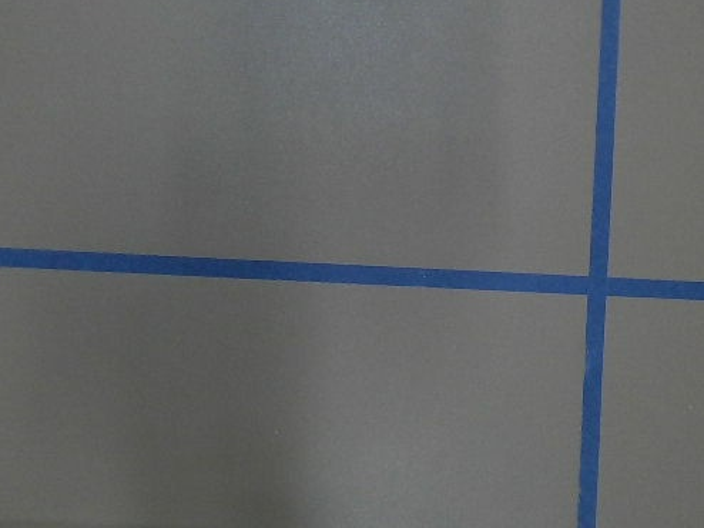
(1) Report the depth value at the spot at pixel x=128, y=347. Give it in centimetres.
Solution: 34
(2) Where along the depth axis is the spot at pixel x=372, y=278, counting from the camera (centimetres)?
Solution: 34
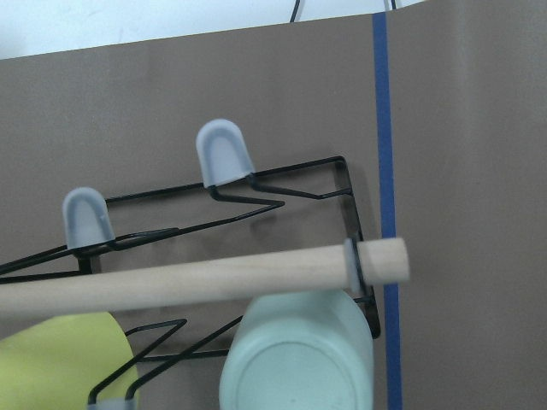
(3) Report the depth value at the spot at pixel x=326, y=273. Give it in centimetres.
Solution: 12
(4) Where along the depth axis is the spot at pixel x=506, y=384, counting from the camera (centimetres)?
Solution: 27
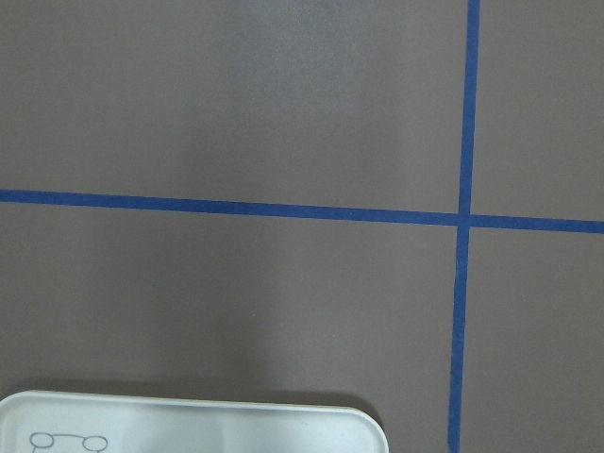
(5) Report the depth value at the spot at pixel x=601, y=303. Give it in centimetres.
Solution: 35
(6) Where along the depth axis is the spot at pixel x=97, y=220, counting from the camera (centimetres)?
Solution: 35
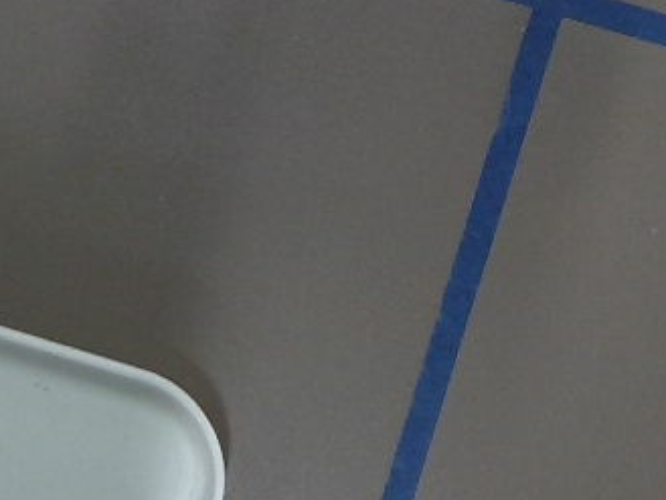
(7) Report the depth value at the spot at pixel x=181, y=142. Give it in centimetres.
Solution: 30
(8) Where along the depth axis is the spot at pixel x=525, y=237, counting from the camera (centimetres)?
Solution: 31
